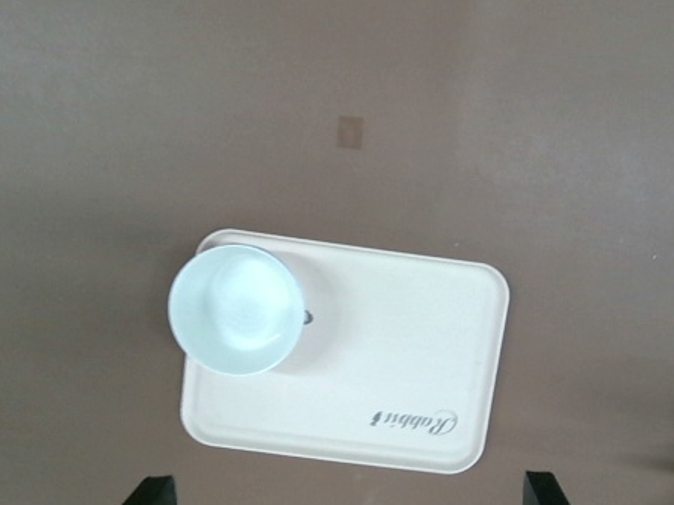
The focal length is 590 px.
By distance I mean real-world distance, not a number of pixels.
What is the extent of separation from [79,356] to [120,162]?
196 millimetres

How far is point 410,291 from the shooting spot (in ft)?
1.886

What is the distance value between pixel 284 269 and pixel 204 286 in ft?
0.264

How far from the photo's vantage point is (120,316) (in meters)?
0.595

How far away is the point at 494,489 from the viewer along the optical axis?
1.955 feet

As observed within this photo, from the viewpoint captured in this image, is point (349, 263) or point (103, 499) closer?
point (349, 263)

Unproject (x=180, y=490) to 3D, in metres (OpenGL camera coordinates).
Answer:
(-0.160, -0.246, -0.613)

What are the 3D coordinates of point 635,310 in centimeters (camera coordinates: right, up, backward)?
(30.2, -5.9, -56.6)

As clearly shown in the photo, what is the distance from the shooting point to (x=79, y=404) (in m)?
0.608

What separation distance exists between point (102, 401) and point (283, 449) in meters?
0.188

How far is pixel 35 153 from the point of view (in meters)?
0.580

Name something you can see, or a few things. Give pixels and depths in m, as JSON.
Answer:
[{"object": "tray", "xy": [386, 378], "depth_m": 0.587}]

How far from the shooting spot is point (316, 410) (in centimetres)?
59.5

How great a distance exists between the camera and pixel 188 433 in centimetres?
60.6

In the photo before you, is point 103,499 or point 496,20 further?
point 103,499

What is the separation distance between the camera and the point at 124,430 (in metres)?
0.609

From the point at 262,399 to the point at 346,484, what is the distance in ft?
0.412

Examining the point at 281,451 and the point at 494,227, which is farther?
the point at 281,451
